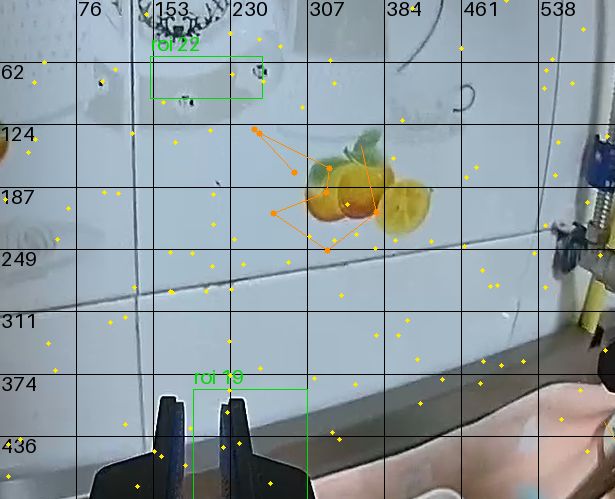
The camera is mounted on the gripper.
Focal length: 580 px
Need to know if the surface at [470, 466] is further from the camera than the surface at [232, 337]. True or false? true
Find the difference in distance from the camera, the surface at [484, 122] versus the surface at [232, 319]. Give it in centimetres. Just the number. 5.4
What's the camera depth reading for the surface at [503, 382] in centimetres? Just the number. 47.4
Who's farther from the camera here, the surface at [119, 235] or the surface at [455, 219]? surface at [455, 219]
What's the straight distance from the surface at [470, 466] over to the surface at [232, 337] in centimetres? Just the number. 26.8
